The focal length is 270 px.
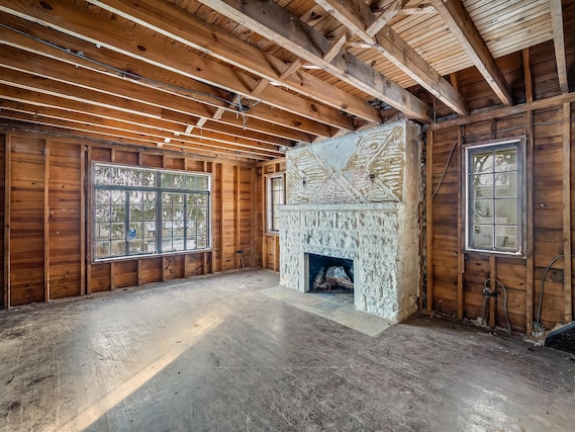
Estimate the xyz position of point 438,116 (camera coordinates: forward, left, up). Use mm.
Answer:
(3868, -2096, 1381)

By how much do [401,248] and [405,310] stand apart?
2.88 feet

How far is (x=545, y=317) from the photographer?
3.12 meters

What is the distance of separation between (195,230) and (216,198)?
2.94ft

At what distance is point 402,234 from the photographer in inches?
146

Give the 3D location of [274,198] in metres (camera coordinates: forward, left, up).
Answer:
(7.02, 0.34, 0.44)

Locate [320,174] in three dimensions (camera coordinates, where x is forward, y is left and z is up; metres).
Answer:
(4.85, -0.58, 0.73)

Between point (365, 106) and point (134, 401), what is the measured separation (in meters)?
3.97

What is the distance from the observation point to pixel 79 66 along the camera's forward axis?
255 cm

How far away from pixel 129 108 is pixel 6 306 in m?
3.65

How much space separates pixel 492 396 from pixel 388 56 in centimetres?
282

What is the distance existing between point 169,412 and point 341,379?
4.59 ft

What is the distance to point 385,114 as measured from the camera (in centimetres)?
398

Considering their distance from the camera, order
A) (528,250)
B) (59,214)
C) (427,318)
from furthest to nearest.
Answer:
(59,214)
(427,318)
(528,250)

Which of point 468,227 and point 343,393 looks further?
point 468,227

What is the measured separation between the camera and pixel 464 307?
368 centimetres

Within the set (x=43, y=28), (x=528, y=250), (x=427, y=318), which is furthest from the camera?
(x=427, y=318)

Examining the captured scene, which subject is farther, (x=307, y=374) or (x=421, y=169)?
(x=421, y=169)

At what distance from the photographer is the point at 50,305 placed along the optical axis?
14.2 ft

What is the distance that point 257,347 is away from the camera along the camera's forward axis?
297 cm

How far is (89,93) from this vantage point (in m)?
3.06

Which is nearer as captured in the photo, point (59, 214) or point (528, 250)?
point (528, 250)

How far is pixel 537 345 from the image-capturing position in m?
3.00
